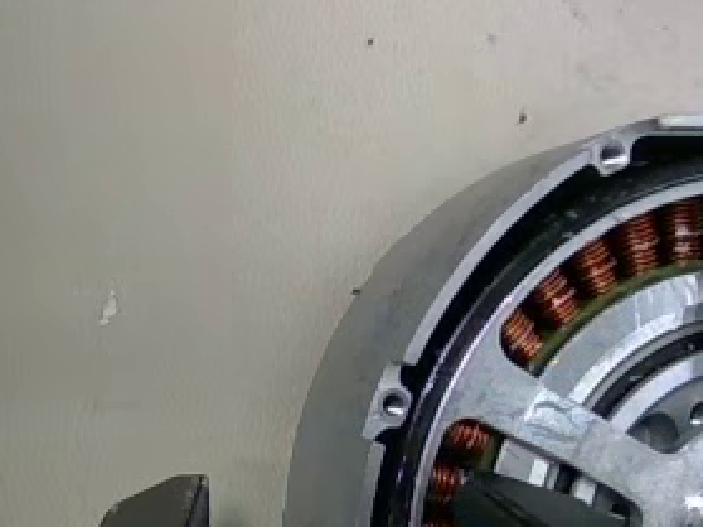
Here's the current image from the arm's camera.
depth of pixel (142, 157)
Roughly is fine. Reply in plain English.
Pixel (142, 157) sits 119 millimeters from the camera.
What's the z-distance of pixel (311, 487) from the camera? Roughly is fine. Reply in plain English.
The estimated depth of pixel (311, 487) from the camera is 113 millimeters.
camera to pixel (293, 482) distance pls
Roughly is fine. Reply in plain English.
In camera coordinates, pixel (293, 482) has a depth of 118 millimeters.
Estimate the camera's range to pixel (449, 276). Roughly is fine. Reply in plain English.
Pixel (449, 276) is at a depth of 103 millimeters.
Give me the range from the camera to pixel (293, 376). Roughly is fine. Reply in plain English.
As far as I can tell, pixel (293, 376) is 122 millimeters from the camera.
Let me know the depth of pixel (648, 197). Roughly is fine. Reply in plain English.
Pixel (648, 197) lies at roughly 109 millimeters from the camera.
